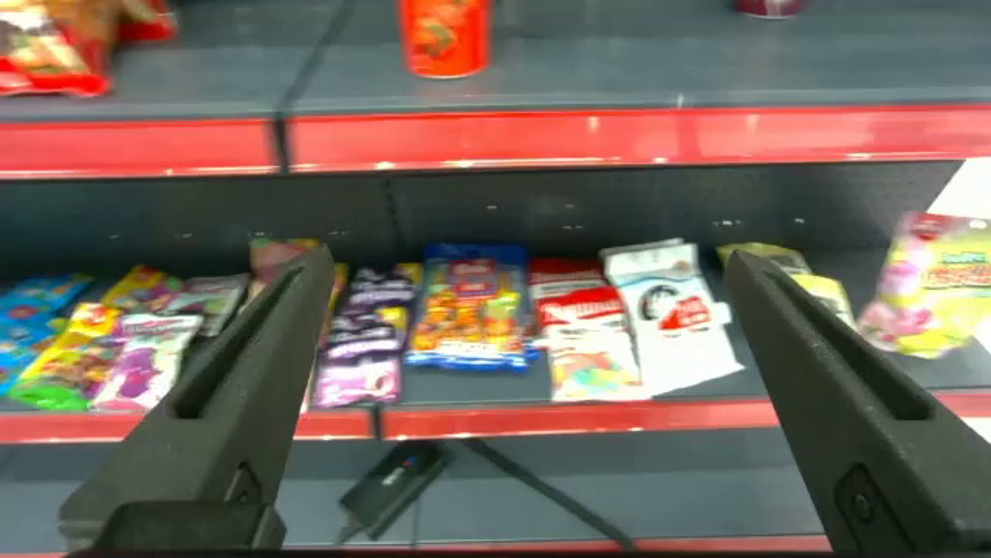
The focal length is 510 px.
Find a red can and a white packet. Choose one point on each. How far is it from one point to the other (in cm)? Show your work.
Red can: at (446, 36), depth ≈ 39.2 cm
White packet: at (668, 315), depth ≈ 71.8 cm
Gap across the image ≈ 37.0 cm
Depth gap = 71.8 − 39.2 = 32.6 cm
Distance = √(gap across the image² + depth gap²) = √(37.0² + 32.6²) = 49.3 cm
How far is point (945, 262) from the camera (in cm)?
63.8
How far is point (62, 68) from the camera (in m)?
0.404
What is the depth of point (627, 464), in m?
1.021
